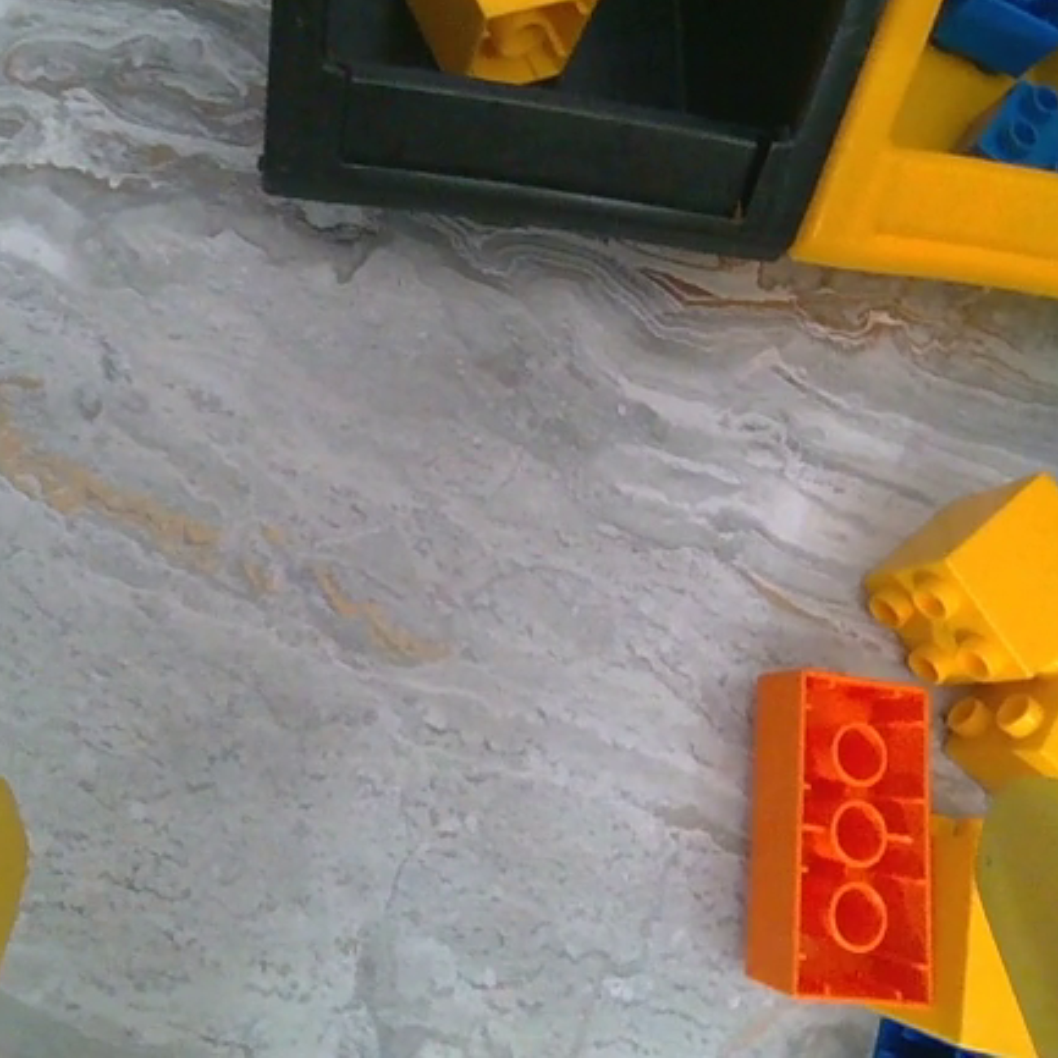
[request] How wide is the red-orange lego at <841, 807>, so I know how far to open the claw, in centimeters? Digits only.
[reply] 3.6
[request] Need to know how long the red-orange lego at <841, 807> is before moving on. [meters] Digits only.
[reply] 0.063
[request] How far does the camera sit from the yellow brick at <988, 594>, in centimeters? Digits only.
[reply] 20.8
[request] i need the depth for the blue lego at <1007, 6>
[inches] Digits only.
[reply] 10.5
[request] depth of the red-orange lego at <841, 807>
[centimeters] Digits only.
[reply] 19.8
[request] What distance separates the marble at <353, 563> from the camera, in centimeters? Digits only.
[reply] 20.8
